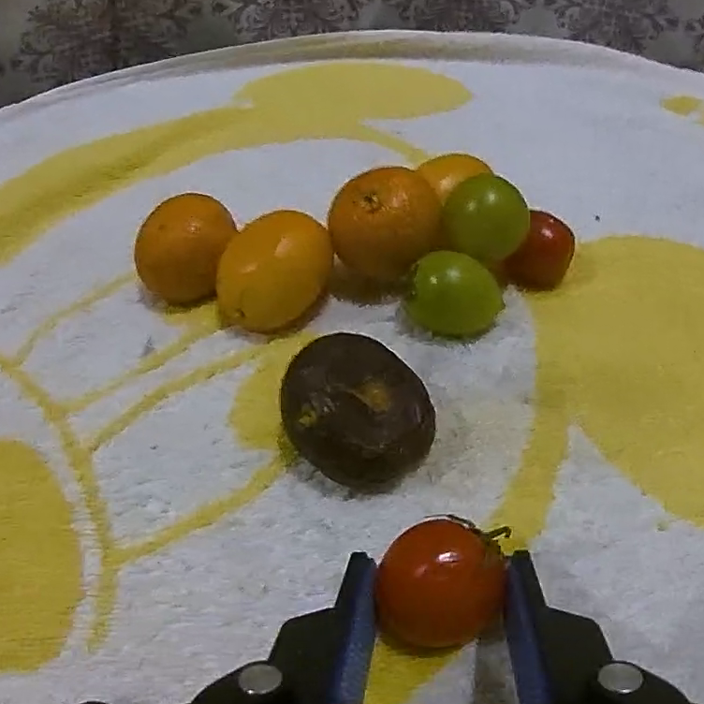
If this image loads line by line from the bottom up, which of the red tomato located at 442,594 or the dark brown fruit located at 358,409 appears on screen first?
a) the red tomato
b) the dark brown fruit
a

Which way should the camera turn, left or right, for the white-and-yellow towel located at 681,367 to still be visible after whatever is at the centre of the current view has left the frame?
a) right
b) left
a

